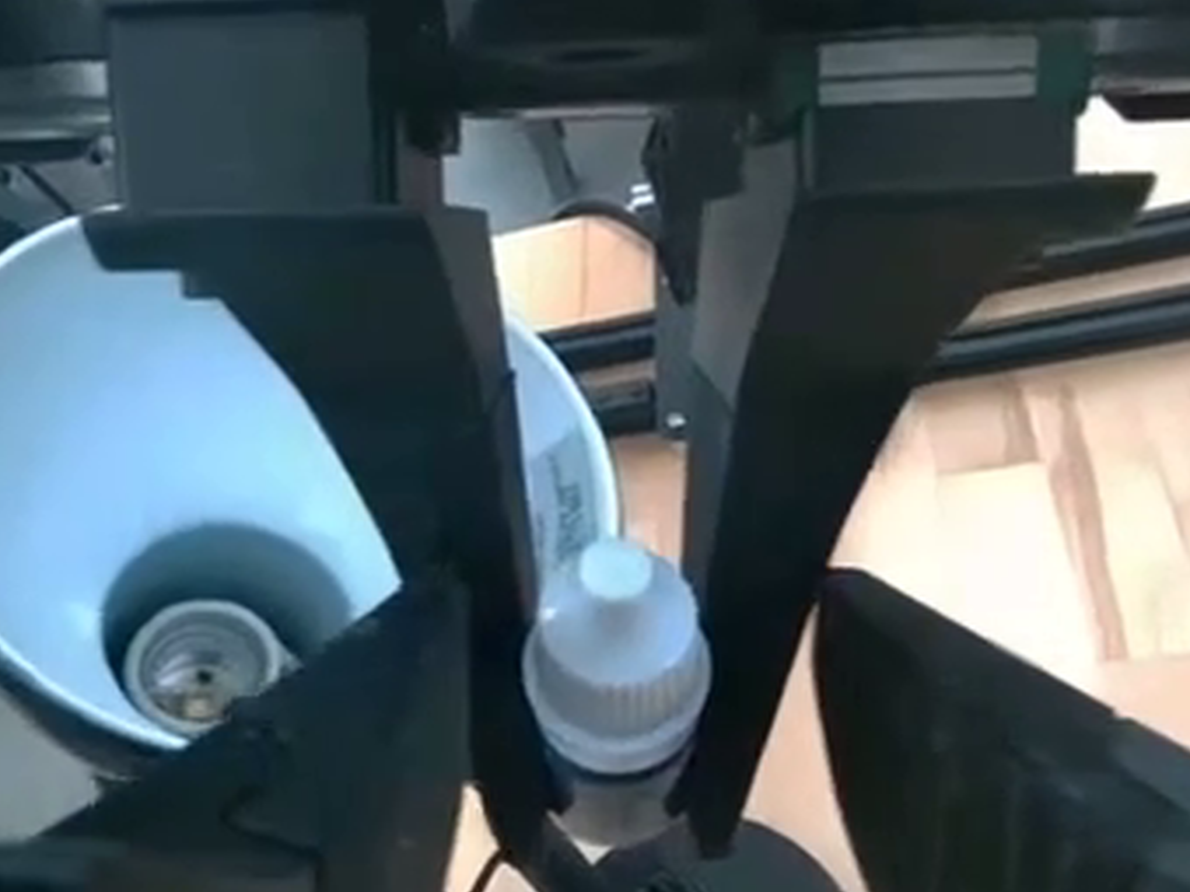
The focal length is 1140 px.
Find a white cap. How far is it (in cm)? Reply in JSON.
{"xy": [614, 652], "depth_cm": 10.3}
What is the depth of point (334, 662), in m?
0.085
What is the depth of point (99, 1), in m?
0.092
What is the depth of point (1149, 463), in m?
0.529
